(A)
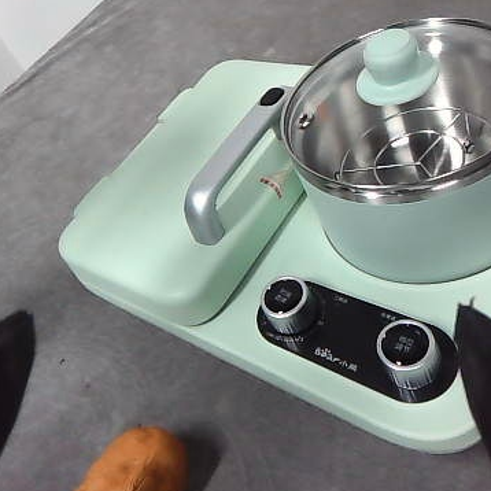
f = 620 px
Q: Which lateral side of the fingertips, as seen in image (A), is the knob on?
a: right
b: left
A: a: right
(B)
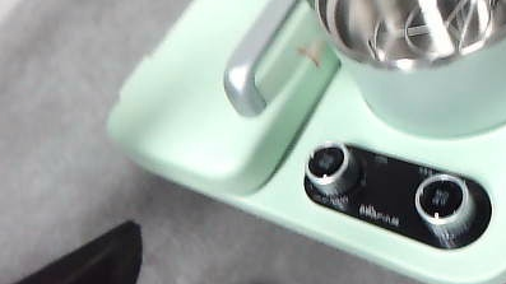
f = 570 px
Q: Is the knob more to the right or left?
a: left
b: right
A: b: right
